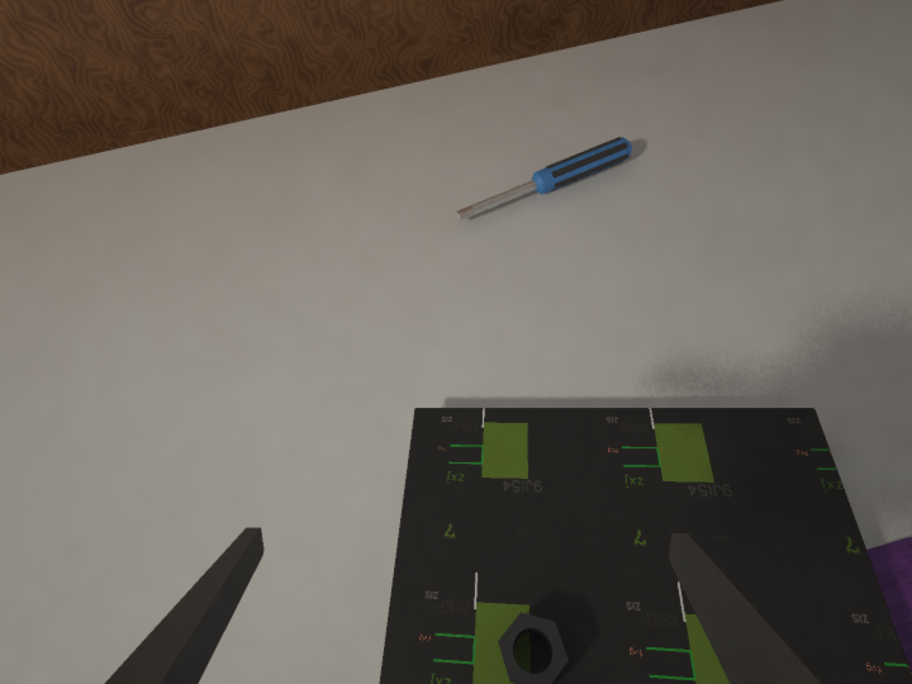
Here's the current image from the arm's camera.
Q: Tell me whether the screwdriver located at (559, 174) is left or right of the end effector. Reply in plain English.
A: Relative to my fingers, the screwdriver located at (559, 174) is on my right.
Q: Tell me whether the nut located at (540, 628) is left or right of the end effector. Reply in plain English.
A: Relative to my fingers, the nut located at (540, 628) is on my right.
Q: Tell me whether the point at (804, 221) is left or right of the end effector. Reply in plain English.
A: Relative to my fingers, the point at (804, 221) is on my right.
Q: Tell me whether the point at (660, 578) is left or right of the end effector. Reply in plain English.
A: Relative to my fingers, the point at (660, 578) is on my right.
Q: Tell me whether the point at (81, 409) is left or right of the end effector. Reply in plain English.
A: Relative to my fingers, the point at (81, 409) is on my left.
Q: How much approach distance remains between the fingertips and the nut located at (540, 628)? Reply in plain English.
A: To be level with the nut located at (540, 628), the gripper must still advance 37 mm.
